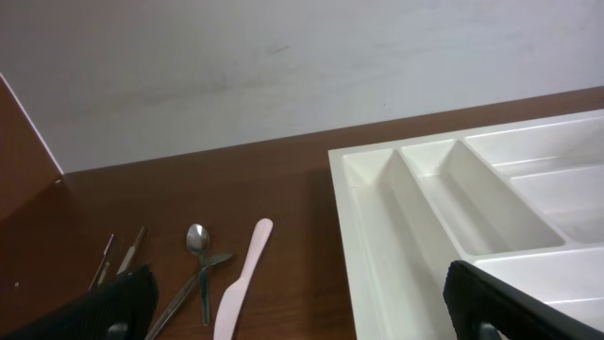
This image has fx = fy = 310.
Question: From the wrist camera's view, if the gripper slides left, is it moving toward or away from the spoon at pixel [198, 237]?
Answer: Toward

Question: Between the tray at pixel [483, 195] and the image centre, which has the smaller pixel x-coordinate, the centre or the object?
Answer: The centre

